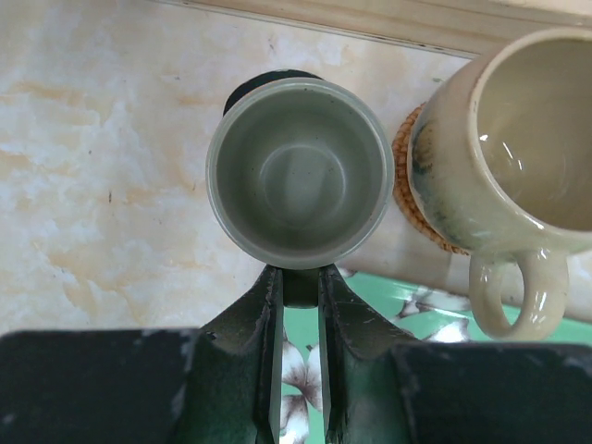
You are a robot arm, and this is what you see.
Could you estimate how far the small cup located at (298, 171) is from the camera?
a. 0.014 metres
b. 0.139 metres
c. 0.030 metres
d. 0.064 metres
b

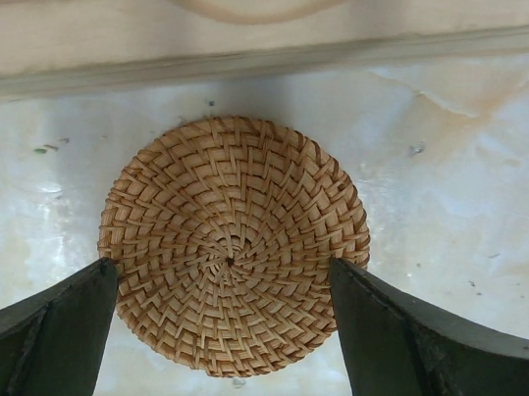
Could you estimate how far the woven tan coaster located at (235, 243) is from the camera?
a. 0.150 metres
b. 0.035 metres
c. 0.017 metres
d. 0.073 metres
a

